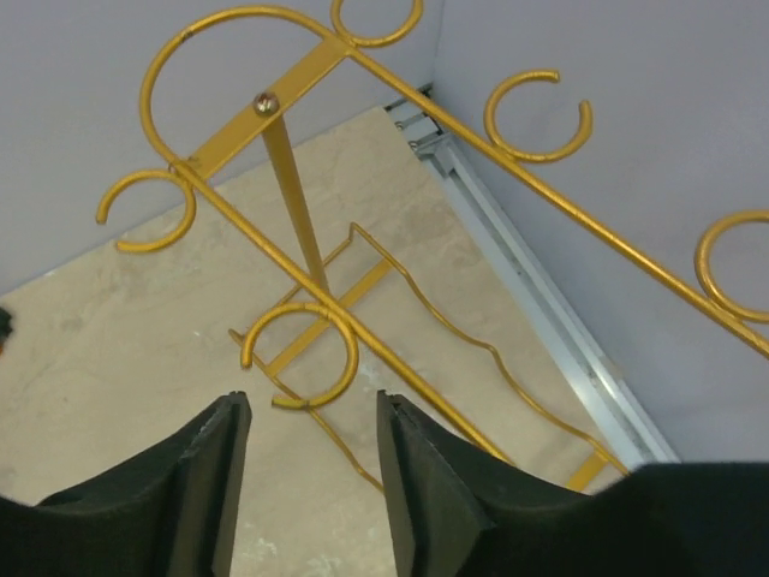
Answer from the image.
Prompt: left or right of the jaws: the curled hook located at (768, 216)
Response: Right

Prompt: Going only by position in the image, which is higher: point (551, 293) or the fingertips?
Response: Point (551, 293)

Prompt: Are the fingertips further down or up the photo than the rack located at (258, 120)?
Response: Down

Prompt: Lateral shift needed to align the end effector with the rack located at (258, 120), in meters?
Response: Left: 0.020 m

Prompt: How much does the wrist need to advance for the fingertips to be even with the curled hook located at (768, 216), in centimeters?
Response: 12.8 cm

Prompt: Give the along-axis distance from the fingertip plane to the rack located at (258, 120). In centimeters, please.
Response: 9.4 cm

